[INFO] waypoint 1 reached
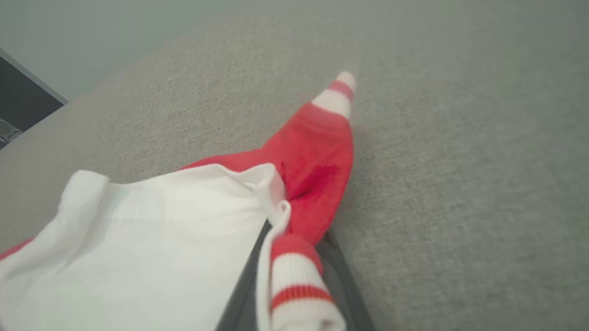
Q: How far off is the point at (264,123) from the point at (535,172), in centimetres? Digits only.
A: 11
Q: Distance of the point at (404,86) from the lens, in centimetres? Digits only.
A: 11
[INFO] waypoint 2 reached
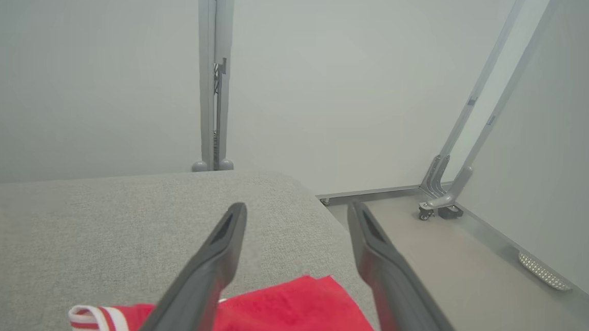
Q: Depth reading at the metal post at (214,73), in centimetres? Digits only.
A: 63
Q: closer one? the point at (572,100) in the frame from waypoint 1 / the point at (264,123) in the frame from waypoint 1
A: point at (572,100) in the frame from waypoint 1
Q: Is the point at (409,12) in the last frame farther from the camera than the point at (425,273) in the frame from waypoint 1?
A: yes
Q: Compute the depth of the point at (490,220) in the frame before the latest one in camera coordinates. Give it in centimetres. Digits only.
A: 7
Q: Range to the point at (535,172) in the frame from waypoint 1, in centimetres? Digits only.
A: 8
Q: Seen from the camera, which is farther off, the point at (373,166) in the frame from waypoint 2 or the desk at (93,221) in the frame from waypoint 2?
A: point at (373,166) in the frame from waypoint 2
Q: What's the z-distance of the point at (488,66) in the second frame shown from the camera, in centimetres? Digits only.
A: 100
